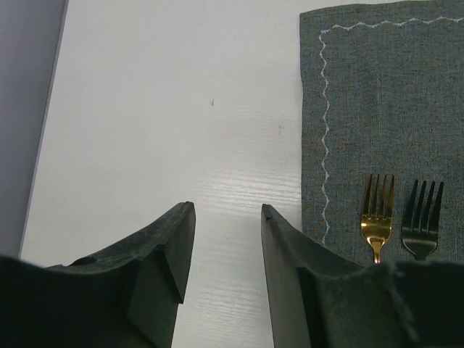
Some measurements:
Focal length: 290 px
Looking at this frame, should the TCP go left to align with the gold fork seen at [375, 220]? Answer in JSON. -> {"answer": false}
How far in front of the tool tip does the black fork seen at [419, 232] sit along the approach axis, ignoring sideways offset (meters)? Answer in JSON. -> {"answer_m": 0.028}
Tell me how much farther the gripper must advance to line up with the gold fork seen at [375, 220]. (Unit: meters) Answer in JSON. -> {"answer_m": 0.039}
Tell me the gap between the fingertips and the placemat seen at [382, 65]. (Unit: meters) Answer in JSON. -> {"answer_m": 0.205}
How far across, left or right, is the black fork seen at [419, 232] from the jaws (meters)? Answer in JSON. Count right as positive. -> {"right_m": 0.152}
